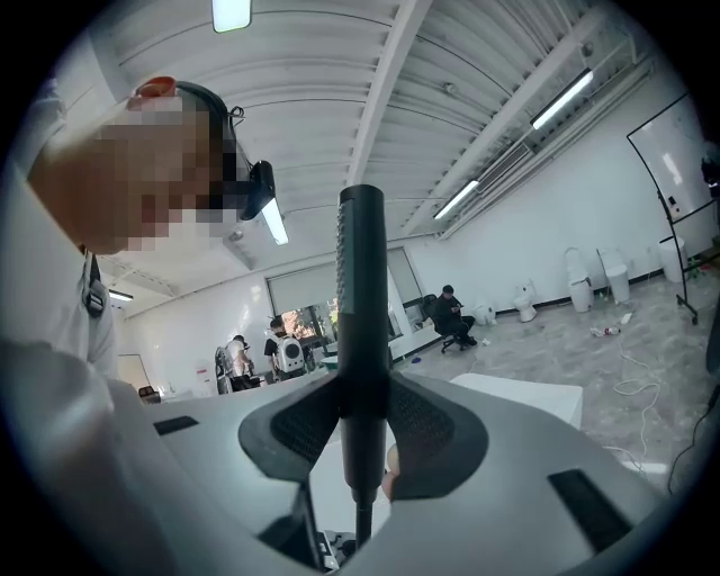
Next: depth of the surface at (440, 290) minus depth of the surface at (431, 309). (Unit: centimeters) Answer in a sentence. Along the viewing axis, the surface at (440, 290) lies beyond the surface at (431, 309) by 96 centimeters.
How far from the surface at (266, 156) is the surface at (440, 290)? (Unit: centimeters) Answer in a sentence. The distance from the surface at (440, 290) to the surface at (266, 156) is 439 centimeters.
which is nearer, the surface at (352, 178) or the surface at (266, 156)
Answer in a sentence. When the surface at (352, 178) and the surface at (266, 156) are compared by distance to the camera, the closer is the surface at (266, 156).
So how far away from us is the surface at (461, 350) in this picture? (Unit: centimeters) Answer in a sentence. Looking through the camera, the surface at (461, 350) is about 278 centimeters away.
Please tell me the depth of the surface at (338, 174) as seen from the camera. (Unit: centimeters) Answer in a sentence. From the viewpoint of this photo, the surface at (338, 174) is 188 centimeters away.
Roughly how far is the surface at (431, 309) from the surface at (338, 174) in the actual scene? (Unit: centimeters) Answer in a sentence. A string stretched from the surface at (431, 309) to the surface at (338, 174) would measure 285 centimeters.
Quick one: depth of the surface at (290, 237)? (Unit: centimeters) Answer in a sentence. The picture puts the surface at (290, 237) at a depth of 282 centimeters.
